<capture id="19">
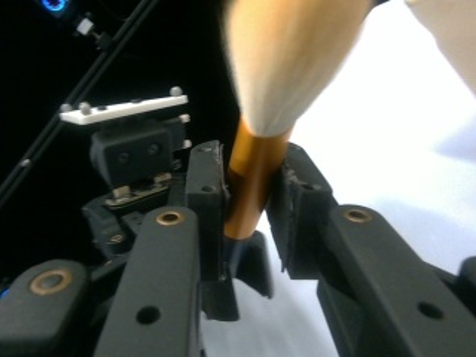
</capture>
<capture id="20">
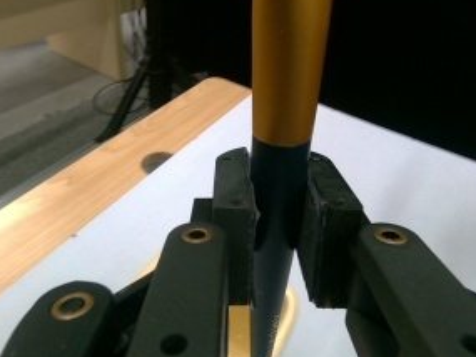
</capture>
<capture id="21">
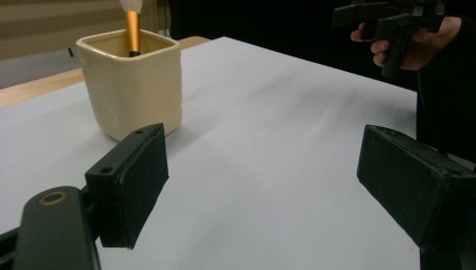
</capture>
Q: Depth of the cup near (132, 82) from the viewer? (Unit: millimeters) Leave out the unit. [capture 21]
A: 231
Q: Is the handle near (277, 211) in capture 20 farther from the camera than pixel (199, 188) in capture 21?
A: No
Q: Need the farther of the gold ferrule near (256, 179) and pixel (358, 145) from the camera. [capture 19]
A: pixel (358, 145)
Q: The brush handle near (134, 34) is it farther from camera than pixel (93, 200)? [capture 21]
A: Yes
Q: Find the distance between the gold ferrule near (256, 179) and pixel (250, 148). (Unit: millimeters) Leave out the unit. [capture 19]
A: 11
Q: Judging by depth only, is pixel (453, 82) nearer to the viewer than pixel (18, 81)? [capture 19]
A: Yes
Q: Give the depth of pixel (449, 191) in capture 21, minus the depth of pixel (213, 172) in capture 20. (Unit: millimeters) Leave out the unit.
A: -374
